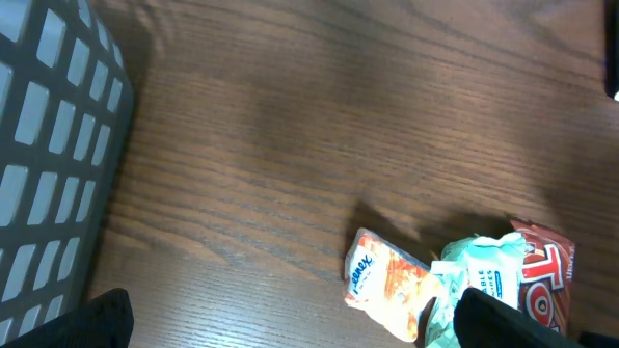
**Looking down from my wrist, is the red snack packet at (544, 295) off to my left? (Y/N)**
N.

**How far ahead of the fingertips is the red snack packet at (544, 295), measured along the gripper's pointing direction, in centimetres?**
Looking down the gripper's axis, the fingertips are behind the red snack packet at (544, 295) by 10.9 centimetres.

